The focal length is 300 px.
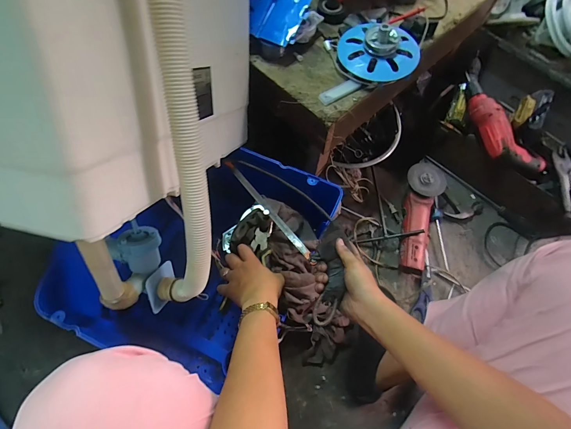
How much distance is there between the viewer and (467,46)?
0.862 m

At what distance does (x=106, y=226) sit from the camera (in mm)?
317

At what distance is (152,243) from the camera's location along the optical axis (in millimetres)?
427

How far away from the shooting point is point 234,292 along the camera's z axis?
0.508 meters

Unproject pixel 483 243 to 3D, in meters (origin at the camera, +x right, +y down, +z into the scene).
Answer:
(0.532, 0.078, 0.815)

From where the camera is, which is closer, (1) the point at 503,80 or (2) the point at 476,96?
(2) the point at 476,96

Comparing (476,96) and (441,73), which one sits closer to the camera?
(476,96)

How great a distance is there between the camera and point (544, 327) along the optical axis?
0.414 meters

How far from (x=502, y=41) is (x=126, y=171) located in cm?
100.8

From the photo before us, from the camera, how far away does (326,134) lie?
0.569 metres

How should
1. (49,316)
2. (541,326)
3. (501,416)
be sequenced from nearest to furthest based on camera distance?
(501,416) < (541,326) < (49,316)

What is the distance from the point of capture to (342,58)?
22.66 inches

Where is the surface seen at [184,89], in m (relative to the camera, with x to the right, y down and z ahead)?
(-0.105, -0.130, 0.316)

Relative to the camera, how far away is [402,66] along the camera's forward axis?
563 millimetres

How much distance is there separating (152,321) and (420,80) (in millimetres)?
962

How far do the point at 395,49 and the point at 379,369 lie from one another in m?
0.595

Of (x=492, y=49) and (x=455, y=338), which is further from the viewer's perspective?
(x=492, y=49)

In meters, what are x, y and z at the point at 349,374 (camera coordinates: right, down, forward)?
(0.141, 0.350, 0.667)

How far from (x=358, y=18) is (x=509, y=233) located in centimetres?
67.2

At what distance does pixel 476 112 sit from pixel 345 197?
0.387 meters

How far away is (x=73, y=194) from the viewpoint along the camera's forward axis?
0.924ft

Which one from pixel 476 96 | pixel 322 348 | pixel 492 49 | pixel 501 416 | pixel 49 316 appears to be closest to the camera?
pixel 501 416

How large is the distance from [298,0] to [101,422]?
0.678m
